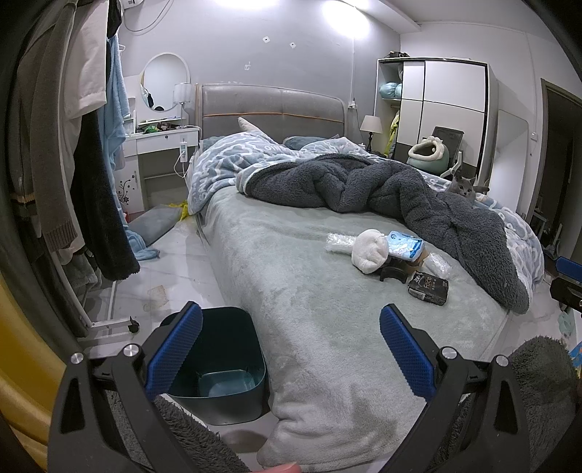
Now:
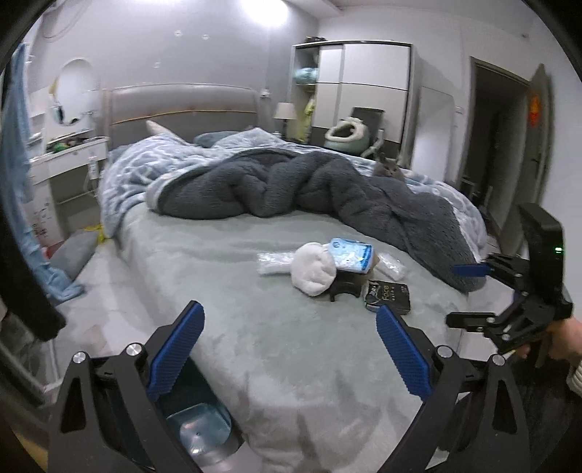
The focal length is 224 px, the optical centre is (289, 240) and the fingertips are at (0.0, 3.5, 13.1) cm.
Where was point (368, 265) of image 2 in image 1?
[416, 255]
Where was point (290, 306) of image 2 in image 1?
[345, 277]
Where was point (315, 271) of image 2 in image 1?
[370, 252]
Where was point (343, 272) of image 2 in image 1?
[395, 258]
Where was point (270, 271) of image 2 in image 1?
[336, 249]
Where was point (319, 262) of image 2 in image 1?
[375, 245]
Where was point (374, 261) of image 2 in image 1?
[423, 255]
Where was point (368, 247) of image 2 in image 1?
[419, 241]
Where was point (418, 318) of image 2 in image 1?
[451, 311]
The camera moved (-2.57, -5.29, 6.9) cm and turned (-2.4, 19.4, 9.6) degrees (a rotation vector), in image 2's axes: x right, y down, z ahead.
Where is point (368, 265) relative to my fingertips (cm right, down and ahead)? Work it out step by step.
Same point in image 1: (416, 255)
Lens distortion: too large to triangulate
Estimated depth ≈ 31.5 cm
Right of the camera ≈ 11.8 cm
Down from the camera ≈ 3.7 cm
Offset = (right, down, depth) - fingertips = (11.8, 3.7, 31.5) - (0.0, 3.5, 13.1) = (11.8, 0.2, 18.4) cm
If I closed now, would that point be between the fingertips? no
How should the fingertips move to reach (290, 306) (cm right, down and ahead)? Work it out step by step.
Same point in image 1: (345, 277)
Lens distortion: small
Without the rotation = (345, 277) rotated by (2.4, -19.4, -9.6) degrees = (273, 263)
Shift in y = 263 - 306 = -43 px
Pixels from centre = 263 - 240 = 23 px
Depth = (focal length × move down - pixels from centre × move ahead) / shift = (224 × (-5.29) - 23 × 6.9) / (-43) = (-1184.96 - 158.7) / (-43) = -1343.66 / (-43) = 31.2 cm
Right of the camera ≈ 0.2 cm
Down from the camera ≈ 9.4 cm
Offset = (right, down, depth) - fingertips = (0.2, 9.4, 31.2) - (0.0, 3.5, 13.1) = (0.2, 5.9, 18.1) cm
If I closed now, would that point be between the fingertips? no
